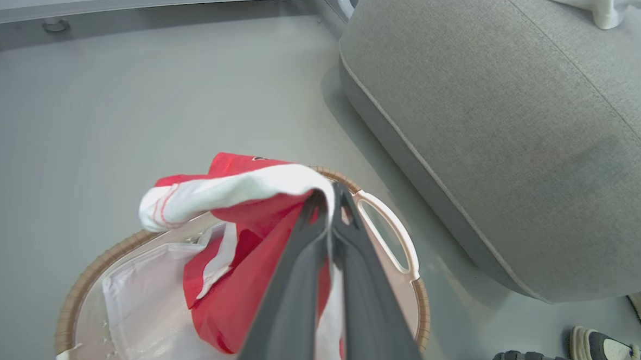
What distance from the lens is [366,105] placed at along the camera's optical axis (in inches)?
18.46

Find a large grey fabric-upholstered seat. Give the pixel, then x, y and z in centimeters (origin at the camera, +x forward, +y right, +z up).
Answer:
[517,152], at (31.1, 23.8, 3.3)

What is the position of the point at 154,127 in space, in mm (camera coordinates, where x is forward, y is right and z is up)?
(413, -264, 84)

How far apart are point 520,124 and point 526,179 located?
6.9 cm

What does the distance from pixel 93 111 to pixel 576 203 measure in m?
0.662

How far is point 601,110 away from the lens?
25.9cm

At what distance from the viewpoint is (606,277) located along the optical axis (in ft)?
0.975

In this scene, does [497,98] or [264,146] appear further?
[264,146]

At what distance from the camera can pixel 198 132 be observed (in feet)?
1.426

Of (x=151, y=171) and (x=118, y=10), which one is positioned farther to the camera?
(x=118, y=10)

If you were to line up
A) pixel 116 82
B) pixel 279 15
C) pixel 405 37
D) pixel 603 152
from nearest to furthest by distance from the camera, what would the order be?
pixel 603 152
pixel 405 37
pixel 116 82
pixel 279 15

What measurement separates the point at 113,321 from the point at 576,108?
491 mm

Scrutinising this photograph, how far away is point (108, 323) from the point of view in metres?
0.209

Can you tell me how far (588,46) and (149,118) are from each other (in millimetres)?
589

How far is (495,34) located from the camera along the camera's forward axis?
29.1cm

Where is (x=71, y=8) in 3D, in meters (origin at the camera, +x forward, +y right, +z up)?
(0.377, -0.385, 0.265)

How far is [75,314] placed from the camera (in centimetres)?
18.2

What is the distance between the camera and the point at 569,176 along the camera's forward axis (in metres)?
0.284
